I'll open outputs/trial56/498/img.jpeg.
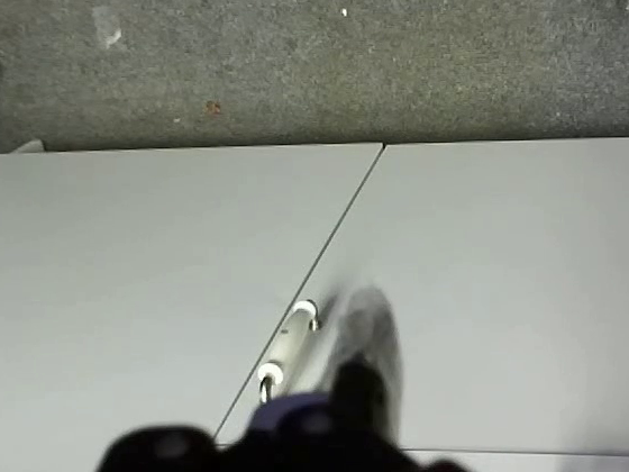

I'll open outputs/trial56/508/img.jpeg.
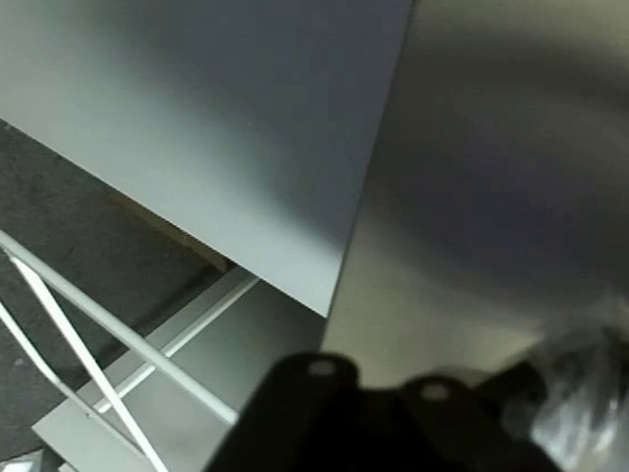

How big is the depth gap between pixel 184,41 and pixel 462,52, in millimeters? Roughly 386 mm farther from the camera.
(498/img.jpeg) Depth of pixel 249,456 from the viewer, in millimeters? The depth is 116 mm.
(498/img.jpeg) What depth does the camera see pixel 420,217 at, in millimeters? Somewhere near 845 mm.
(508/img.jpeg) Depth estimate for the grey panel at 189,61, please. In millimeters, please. Looks like 584 mm.
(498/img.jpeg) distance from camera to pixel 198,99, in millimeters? The depth is 1123 mm.
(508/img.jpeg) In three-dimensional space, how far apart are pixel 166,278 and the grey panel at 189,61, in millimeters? roughly 713 mm
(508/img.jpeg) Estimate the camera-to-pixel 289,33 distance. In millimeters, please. Depth: 487 mm.
